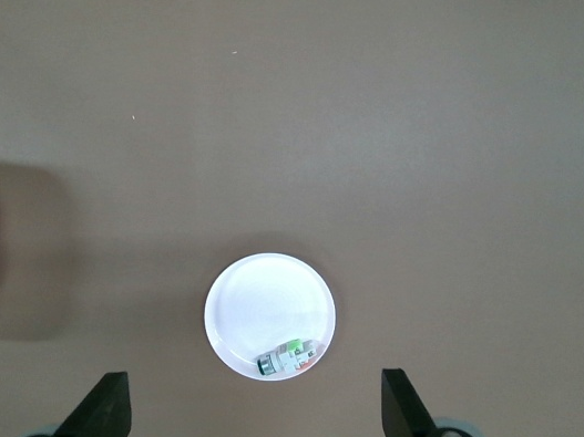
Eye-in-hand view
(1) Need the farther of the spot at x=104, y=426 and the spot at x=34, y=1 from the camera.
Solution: The spot at x=34, y=1
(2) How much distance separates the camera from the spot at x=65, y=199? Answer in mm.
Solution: 606 mm
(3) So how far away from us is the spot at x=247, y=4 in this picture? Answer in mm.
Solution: 588 mm
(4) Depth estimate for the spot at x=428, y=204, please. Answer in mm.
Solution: 610 mm
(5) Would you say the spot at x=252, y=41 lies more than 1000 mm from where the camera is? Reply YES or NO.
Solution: NO
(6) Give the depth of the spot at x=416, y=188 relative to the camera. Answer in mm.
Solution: 608 mm
